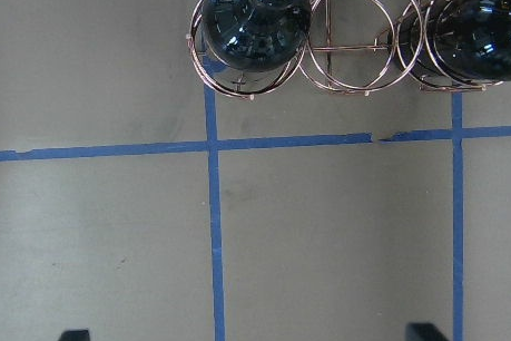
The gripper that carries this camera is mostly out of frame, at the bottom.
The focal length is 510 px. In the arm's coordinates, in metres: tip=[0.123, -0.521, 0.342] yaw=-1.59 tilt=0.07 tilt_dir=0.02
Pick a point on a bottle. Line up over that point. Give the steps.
Bottle: at (256, 6)
Where the gripper would land: (220, 200)
Offset right in the picture: about 0.015 m
Offset up in the picture: about 0.127 m
Picture right, in the arm's axes = (cos(yaw), sin(yaw)) = (cos(-1.59), sin(-1.59)) = (-0.019, -1.000)
Picture up, in the arm's axes = (-sin(yaw), cos(yaw)) = (1.000, -0.019)
Move = offset right * picture right + offset up * picture up = 0.015 * (-0.019, -1.000) + 0.127 * (1.000, -0.019) = (0.127, -0.017) m
Goal = tip + move = (0.123, -0.521) + (0.127, -0.017) = (0.250, -0.538) m
Distance to move = sqrt(0.127^2 + (-0.017)^2) = 0.128 m
Lined up before the move (within 0.02 m)? 0.128 >= 0.02, so no
